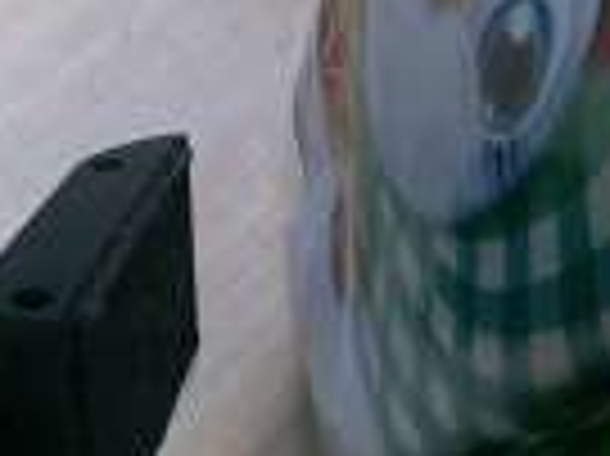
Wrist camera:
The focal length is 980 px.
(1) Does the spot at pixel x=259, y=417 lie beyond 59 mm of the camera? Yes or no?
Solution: yes
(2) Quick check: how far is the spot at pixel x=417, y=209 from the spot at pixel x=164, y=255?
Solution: Roughly 32 mm in a straight line.
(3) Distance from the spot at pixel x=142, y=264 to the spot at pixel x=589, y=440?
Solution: Approximately 44 mm.
